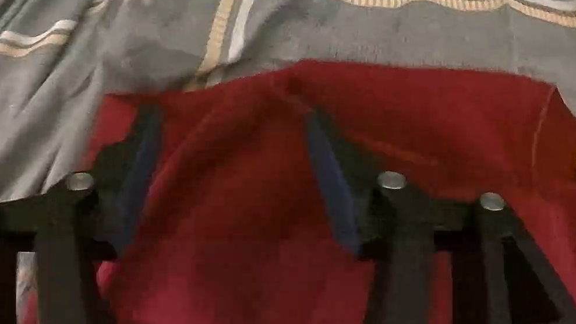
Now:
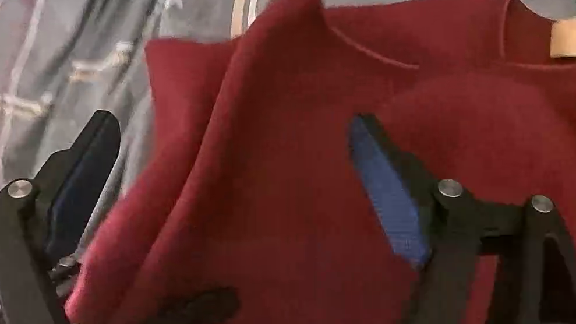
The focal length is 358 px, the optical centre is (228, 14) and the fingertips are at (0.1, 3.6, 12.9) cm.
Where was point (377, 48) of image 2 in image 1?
[399, 125]
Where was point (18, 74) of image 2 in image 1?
out of view
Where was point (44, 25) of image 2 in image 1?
out of view
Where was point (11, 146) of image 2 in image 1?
out of view
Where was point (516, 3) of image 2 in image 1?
[556, 98]
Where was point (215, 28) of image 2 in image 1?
[187, 38]
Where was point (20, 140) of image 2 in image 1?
out of view
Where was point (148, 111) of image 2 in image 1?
[85, 118]
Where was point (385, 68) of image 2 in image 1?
[403, 154]
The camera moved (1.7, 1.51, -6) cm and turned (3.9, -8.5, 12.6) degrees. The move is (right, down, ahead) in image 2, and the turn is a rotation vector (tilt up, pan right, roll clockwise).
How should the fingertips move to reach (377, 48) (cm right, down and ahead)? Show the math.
In image 1: (399, 125)
Lens distortion: too large to triangulate
Depth by eye ≈ 15.7 cm
Right of the camera ≈ 7.0 cm
Down from the camera ≈ 1.6 cm
Offset = (right, down, depth) − fingertips = (7.0, 1.6, 15.7) − (0.1, 3.6, 12.9) = (6.9, -2.0, 2.8) cm
Would closing now pinch that exact spot? no
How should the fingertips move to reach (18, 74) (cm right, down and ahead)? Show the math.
In image 1: out of view, so can't triangulate
Depth by eye ≈ 29.4 cm
Right of the camera ≈ -19.9 cm
Down from the camera ≈ 5.7 cm
Offset = (right, down, depth) − fingertips = (-19.9, 5.7, 29.4) − (0.1, 3.6, 12.9) = (-20.0, 2.1, 16.5) cm
Would closing now pinch that exact spot? no
